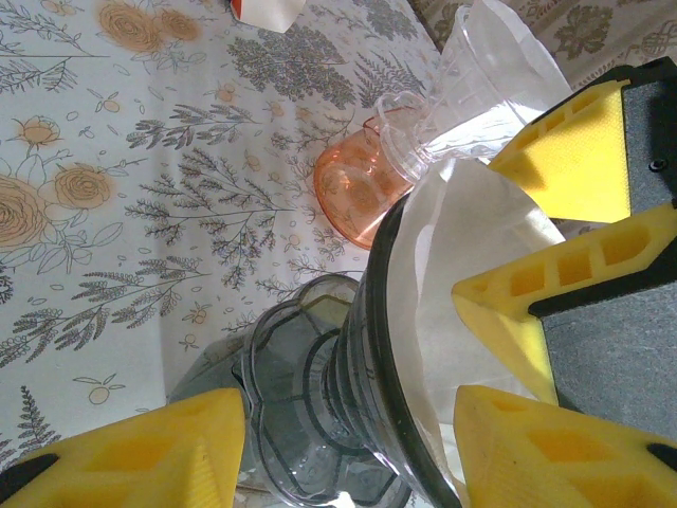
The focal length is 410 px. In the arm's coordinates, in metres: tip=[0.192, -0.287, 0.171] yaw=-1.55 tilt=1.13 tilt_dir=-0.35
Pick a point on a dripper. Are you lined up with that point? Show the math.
Dripper: pixel (317, 402)
Going straight down, the gripper lands at: (350, 405)
Gap right in the image ~ 0.028 m, ignoring height (the point only appears left of the landing spot because of the viewpoint)
Gap up in the image ~ 0.013 m
Image right, in the arm's axes = (cos(yaw), sin(yaw)) = (cos(-1.55), sin(-1.55)) = (0.021, -1.000)
Image up, in the arm's axes = (-sin(yaw), cos(yaw)) = (1.000, 0.021)
Move = gap right * image right + gap up * image up = 0.028 * (0.021, -1.000) + 0.013 * (1.000, 0.021) = (0.014, -0.028) m
New position = tip + move = (0.192, -0.287) + (0.014, -0.028) = (0.206, -0.315) m
Distance to move = sqrt(0.014**2 + (-0.028)**2) = 0.031 m
Lined up (within 0.02 m)? 0.031 >= 0.02, so no
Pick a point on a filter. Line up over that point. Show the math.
Filter: pixel (465, 243)
Going straight down, the gripper lands at: (350, 405)
Gap right in the image ~ 0.045 m
Gap up in the image ~ 0.056 m
Image right, in the arm's axes = (cos(yaw), sin(yaw)) = (cos(-1.55), sin(-1.55)) = (0.021, -1.000)
Image up, in the arm's axes = (-sin(yaw), cos(yaw)) = (1.000, 0.021)
Move = gap right * image right + gap up * image up = 0.045 * (0.021, -1.000) + 0.056 * (1.000, 0.021) = (0.057, -0.044) m
New position = tip + move = (0.192, -0.287) + (0.057, -0.044) = (0.249, -0.331) m
Distance to move = sqrt(0.057**2 + (-0.044)**2) = 0.072 m
Lined up to begin with (within 0.02 m)? 0.072 >= 0.02, so no
